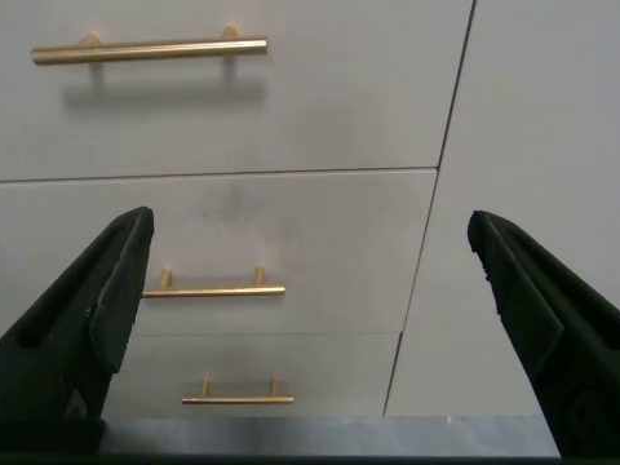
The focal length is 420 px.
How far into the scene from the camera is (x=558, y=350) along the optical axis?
0.089 m

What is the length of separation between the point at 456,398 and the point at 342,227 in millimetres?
418

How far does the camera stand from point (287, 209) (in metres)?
0.367

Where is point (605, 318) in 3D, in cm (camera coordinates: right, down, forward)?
(5.8, 1.7, 8.6)

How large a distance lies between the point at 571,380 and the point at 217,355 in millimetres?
502

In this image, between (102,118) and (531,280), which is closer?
(531,280)

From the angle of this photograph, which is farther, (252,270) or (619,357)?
(252,270)

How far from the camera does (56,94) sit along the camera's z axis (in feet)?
0.926

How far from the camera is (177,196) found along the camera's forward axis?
349 mm

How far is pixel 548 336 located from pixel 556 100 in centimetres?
27.5

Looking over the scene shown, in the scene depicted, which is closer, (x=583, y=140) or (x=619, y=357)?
(x=619, y=357)

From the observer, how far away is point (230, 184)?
13.48 inches

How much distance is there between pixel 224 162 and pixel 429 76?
16.2 cm

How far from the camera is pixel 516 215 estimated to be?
0.388 metres

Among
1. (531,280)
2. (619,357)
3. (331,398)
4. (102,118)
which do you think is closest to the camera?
(619,357)

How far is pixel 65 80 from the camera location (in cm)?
27.8

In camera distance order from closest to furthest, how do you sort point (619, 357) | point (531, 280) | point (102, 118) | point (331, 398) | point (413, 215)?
1. point (619, 357)
2. point (531, 280)
3. point (102, 118)
4. point (413, 215)
5. point (331, 398)

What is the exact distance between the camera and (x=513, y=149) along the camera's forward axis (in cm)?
33.6

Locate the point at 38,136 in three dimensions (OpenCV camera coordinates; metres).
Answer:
(-0.206, -0.073, 0.302)

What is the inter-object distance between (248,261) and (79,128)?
19.0cm

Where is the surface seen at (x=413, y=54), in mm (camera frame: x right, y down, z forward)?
(67, -116, 276)

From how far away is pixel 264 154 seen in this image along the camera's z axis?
32.6cm

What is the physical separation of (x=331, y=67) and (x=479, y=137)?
0.130 metres
